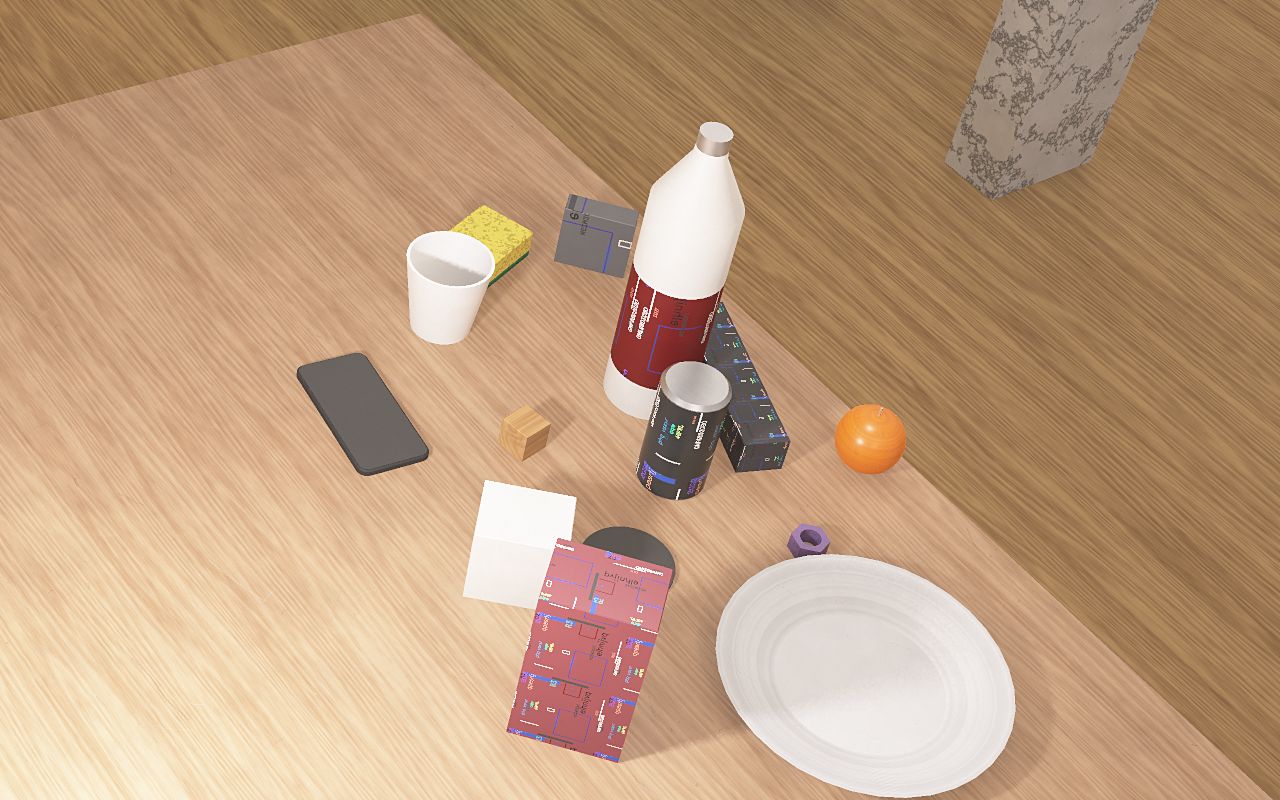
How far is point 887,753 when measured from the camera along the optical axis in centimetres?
169.1

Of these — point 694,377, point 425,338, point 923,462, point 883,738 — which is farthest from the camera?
point 923,462

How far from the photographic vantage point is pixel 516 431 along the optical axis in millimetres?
1849

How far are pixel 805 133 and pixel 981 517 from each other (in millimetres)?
1031

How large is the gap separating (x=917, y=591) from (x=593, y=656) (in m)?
0.39

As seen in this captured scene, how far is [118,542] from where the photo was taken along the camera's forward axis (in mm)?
1700

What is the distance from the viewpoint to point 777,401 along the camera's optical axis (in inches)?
78.55

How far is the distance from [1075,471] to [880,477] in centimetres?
152.9

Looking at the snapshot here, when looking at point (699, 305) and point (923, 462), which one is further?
point (923, 462)

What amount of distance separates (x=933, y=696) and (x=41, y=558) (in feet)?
2.51

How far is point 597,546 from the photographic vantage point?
1799 millimetres

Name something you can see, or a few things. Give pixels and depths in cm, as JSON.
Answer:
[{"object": "bottle", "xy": [676, 271], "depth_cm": 181.5}, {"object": "block", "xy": [524, 432], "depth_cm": 184.6}]

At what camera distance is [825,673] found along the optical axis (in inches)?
68.58

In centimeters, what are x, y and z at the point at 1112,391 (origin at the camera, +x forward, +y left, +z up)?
(356.4, -83.6, 1.5)

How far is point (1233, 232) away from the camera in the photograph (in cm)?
400.7

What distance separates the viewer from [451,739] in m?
1.62

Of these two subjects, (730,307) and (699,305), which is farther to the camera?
(730,307)

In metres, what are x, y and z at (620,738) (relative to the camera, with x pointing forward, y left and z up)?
(1.612, 0.016, -0.271)
